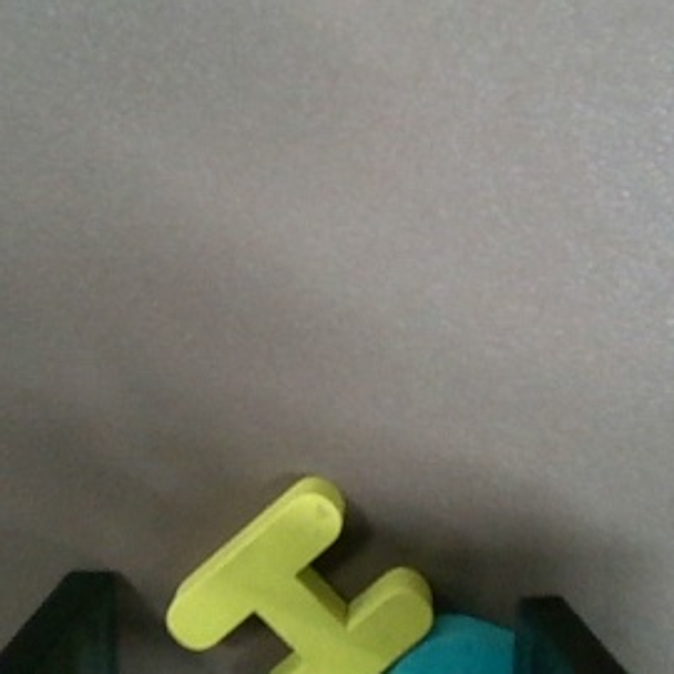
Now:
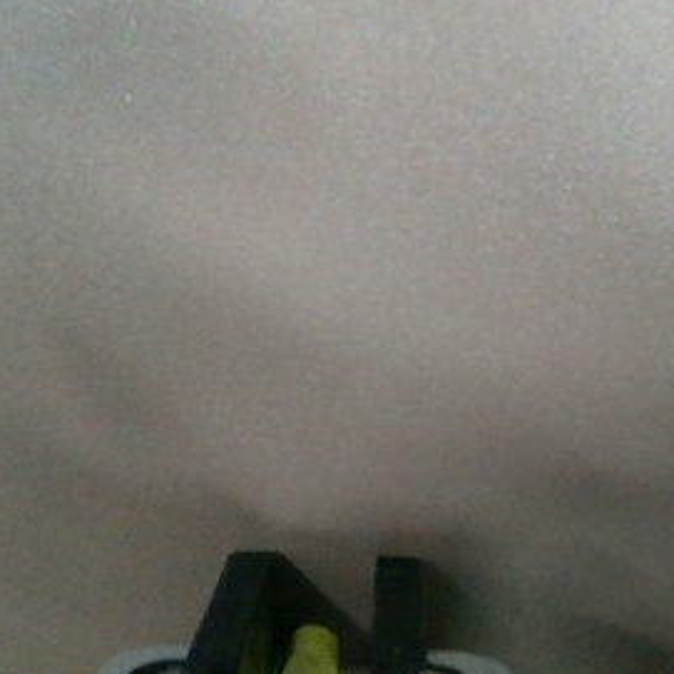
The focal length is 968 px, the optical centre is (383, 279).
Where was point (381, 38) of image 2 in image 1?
out of view
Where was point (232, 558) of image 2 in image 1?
on the gripper
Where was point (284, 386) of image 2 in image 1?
[359, 297]
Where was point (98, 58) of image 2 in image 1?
out of view
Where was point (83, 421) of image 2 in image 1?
[144, 327]
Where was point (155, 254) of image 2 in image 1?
[227, 150]
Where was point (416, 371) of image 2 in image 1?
[500, 286]
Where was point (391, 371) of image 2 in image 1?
[474, 285]
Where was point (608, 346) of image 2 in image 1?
out of view
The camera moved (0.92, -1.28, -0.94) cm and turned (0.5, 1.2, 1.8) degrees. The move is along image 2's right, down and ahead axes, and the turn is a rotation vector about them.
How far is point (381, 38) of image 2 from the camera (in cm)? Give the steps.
In image 1: out of view, so can't triangulate
Depth by eye ≈ 14.4 cm
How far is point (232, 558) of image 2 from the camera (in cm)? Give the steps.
In image 1: it moves with the camera, so can't triangulate
Depth by eye ≈ 15.7 cm
